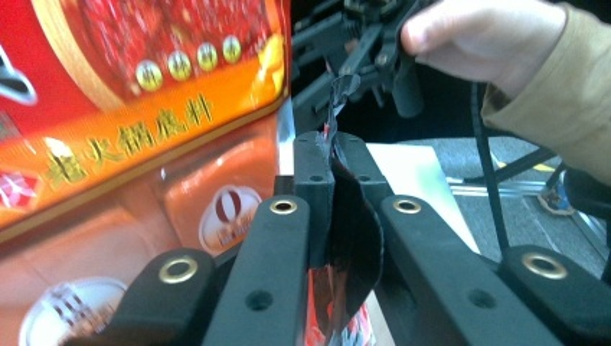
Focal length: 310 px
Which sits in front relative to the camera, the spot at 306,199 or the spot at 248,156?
Looking at the spot at 306,199 and the spot at 248,156, the camera sits closer to the spot at 306,199.
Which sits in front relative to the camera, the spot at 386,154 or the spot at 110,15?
Looking at the spot at 386,154 and the spot at 110,15, the camera sits closer to the spot at 110,15.
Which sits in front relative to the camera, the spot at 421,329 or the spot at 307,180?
Looking at the spot at 421,329 and the spot at 307,180, the camera sits closer to the spot at 421,329.
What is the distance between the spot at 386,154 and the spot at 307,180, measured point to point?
The estimated distance from the spot at 307,180 to the spot at 386,154 is 303 mm.
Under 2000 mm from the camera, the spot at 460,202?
yes
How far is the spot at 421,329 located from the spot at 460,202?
The actual distance between the spot at 421,329 and the spot at 460,202 is close to 1379 mm.
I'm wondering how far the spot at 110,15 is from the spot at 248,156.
The Euclidean distance from the spot at 248,156 to the spot at 110,15 measures 72 mm.
